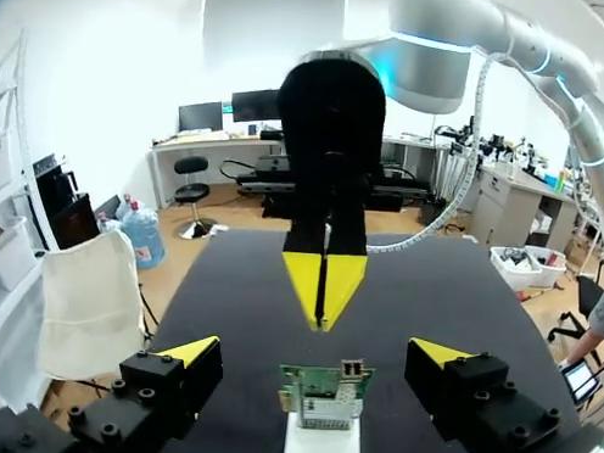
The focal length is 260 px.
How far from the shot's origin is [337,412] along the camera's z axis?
0.592 feet

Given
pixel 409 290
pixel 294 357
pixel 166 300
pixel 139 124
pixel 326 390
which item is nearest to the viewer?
pixel 326 390

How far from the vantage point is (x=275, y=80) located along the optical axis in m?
2.55

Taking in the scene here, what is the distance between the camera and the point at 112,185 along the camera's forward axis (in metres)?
1.82

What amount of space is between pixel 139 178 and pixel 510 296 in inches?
112.06

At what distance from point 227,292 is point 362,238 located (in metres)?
0.35

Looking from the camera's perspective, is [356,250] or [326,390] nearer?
[356,250]

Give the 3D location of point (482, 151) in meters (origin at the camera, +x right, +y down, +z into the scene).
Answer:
(1.427, -0.636, 1.616)

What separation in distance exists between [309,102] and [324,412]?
0.791 feet

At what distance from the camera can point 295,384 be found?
0.17 metres

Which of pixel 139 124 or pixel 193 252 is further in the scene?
pixel 139 124

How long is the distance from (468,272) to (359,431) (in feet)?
1.36

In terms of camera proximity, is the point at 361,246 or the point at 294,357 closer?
the point at 361,246

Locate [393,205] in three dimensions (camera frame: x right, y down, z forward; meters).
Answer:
(0.067, -0.016, 0.180)

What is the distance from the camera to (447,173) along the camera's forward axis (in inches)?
89.12

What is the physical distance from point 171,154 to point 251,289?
274.7cm

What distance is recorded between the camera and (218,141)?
2.23 meters

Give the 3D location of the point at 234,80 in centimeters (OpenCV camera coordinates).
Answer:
(-79.5, -171.0, 257.9)

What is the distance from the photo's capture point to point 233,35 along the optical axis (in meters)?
2.29

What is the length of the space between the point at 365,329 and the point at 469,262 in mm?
330

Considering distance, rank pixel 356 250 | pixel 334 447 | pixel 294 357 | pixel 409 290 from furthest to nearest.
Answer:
1. pixel 409 290
2. pixel 294 357
3. pixel 334 447
4. pixel 356 250

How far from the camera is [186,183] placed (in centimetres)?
289.1

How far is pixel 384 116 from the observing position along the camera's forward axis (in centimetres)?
14.4
